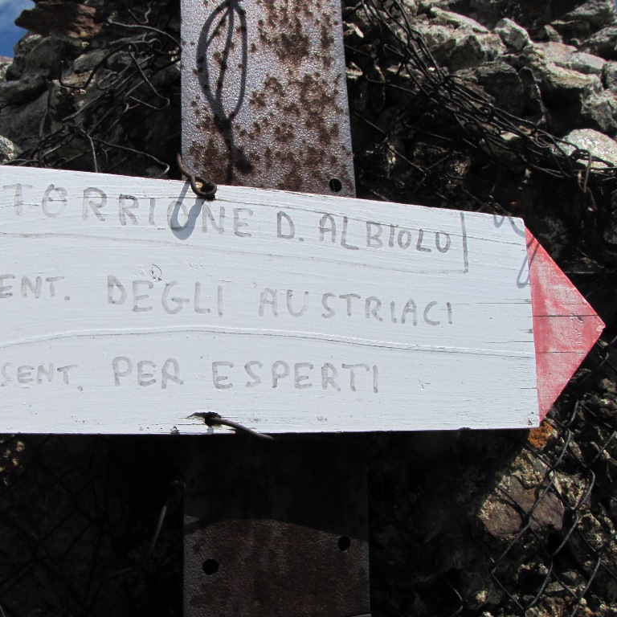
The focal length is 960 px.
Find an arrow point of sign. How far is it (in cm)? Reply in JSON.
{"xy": [557, 324], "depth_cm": 66.5}
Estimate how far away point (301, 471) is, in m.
0.599
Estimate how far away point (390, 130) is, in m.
0.738
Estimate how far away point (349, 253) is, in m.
0.600
